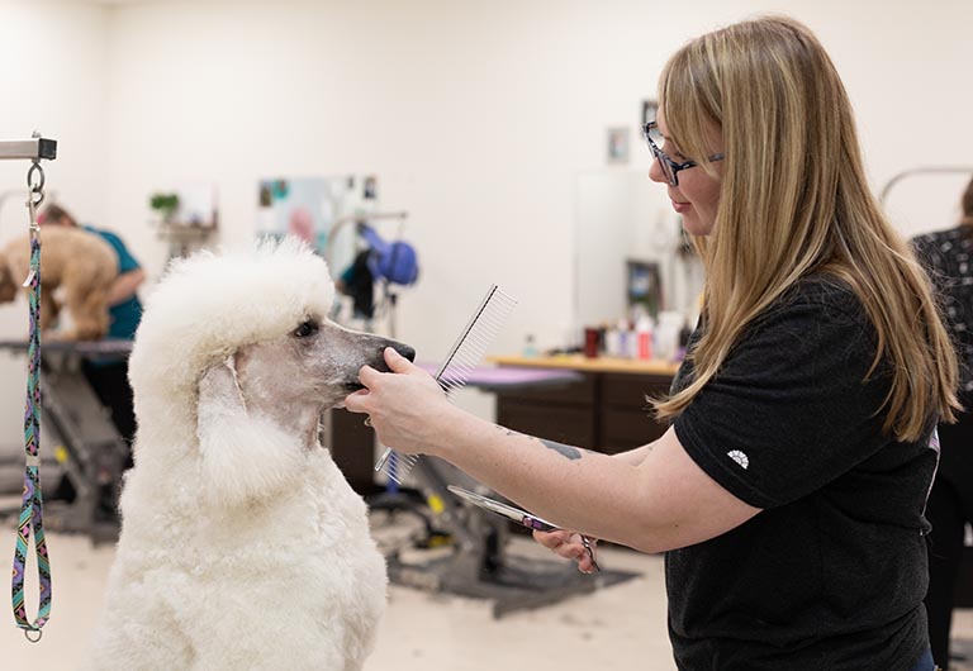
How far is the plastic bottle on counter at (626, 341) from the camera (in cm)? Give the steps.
Opposite edges: (627, 320), (627, 357)
True span: about 18.4 cm
Apparent span = 357 - 320 = 37 px
Focal length: about 1130 px
Distance = focal length * true span / apparent span = 1130 * 18.4 / 37 = 561.9 cm
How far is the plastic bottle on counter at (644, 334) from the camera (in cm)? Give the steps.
Opposite edges: (644, 313), (644, 360)
True span: about 22.9 cm
Apparent span = 360 - 313 = 47 px
Distance = focal length * true span / apparent span = 1130 * 22.9 / 47 = 550.6 cm
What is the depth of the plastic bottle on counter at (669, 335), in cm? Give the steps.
Opposite edges: (674, 311), (662, 359)
True span: about 24.0 cm
Apparent span = sqrt((674 - 662)^2 + (359 - 311)^2) = 49 px
Distance = focal length * true span / apparent span = 1130 * 24.0 / 49 = 553.5 cm
